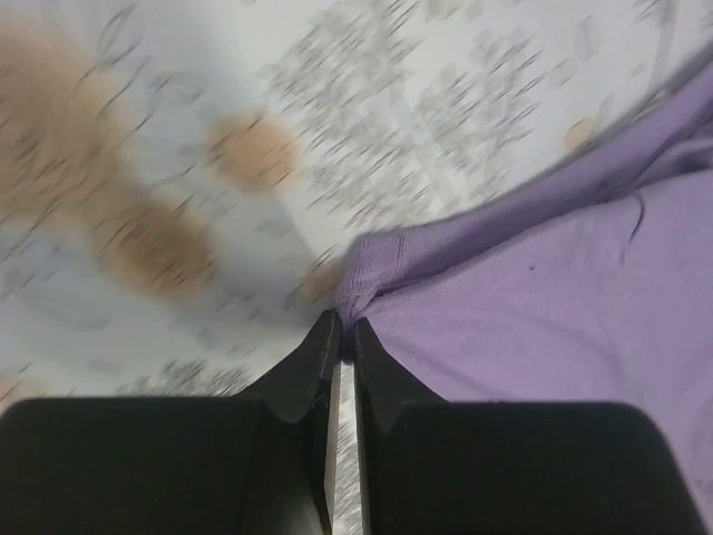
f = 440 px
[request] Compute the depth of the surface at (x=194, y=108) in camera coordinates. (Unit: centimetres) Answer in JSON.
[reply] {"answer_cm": 10.9}
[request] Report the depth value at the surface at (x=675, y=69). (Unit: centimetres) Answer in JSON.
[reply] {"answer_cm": 14.3}
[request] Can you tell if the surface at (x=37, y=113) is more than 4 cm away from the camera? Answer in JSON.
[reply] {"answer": true}
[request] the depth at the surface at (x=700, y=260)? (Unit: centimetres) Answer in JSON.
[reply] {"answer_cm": 18.0}
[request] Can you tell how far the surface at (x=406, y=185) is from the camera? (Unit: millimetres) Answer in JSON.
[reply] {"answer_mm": 136}
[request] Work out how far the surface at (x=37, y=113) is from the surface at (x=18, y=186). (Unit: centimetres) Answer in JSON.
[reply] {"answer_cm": 1.9}
